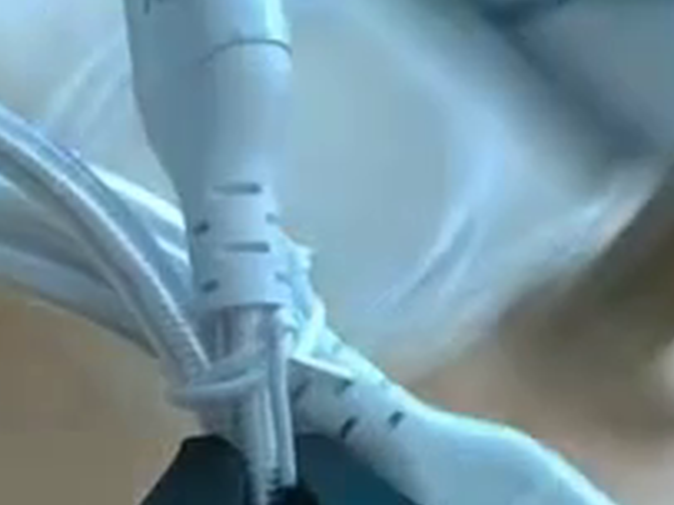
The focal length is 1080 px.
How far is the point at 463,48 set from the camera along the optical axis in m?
0.352

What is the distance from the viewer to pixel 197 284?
0.370 feet

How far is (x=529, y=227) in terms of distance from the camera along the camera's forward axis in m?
0.319

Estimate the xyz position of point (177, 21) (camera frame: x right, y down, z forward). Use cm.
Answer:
(-1.7, -2.5, 11.5)

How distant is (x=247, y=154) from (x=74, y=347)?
0.222 m

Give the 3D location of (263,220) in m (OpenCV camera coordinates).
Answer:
(-0.008, -0.003, 0.113)

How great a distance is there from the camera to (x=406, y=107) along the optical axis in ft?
1.196

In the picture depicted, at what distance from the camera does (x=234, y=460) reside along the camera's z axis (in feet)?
0.326

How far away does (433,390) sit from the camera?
360 millimetres

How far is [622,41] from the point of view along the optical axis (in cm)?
227.5

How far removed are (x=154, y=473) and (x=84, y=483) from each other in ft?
0.068

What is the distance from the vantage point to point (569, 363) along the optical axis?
0.393 m

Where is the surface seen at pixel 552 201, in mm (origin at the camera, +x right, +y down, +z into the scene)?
(61, -14, 325)

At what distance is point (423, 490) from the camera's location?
0.382ft
